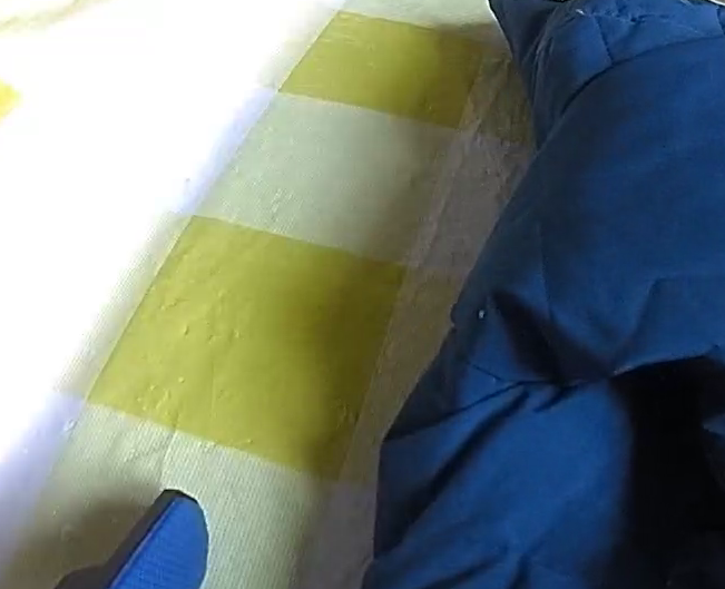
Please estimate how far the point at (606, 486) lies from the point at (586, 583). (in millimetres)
17
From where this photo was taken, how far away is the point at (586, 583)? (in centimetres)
9.8
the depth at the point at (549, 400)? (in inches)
4.3
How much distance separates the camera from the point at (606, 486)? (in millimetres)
105
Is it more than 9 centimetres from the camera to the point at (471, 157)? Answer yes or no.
yes
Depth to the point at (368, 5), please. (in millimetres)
242
